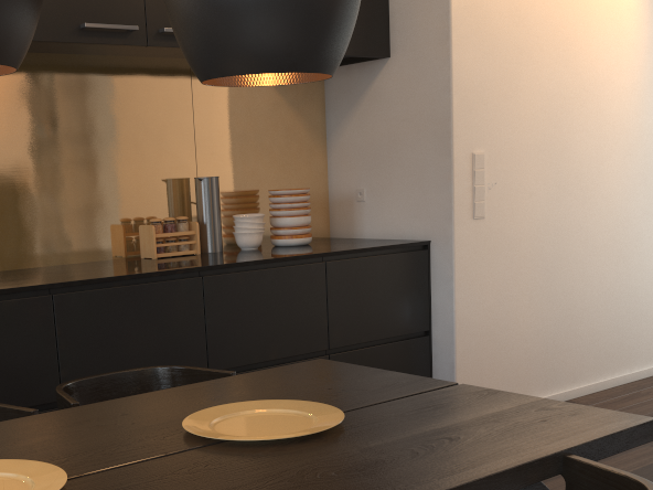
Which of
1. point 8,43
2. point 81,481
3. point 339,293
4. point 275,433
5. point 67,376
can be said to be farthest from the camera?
point 339,293

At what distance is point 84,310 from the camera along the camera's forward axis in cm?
343

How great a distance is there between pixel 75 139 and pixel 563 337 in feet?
8.54

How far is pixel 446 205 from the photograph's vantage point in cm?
450

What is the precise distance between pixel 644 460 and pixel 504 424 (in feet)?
7.25

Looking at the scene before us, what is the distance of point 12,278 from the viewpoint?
11.8ft

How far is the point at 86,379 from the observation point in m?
2.75

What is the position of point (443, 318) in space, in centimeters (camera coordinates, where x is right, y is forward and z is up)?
(54, 455, -34)

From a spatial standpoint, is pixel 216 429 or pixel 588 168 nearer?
pixel 216 429

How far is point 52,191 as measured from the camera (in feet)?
13.4

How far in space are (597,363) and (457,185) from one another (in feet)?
4.80

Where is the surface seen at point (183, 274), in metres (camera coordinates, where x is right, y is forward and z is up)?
(-0.55, 3.73, -0.11)

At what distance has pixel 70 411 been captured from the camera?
231 cm

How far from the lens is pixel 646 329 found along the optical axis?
218 inches

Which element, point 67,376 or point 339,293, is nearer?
point 67,376

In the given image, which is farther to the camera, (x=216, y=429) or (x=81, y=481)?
(x=216, y=429)

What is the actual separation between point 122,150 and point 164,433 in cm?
245

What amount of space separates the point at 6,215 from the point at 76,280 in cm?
75

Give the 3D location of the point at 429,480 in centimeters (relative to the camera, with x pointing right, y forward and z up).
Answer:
(18, 168, -41)

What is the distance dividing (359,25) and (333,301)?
128 centimetres

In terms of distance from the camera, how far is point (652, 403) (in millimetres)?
4955

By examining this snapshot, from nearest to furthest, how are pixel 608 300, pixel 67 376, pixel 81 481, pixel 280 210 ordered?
pixel 81 481 < pixel 67 376 < pixel 280 210 < pixel 608 300

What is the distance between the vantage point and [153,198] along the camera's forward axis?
4.42 metres
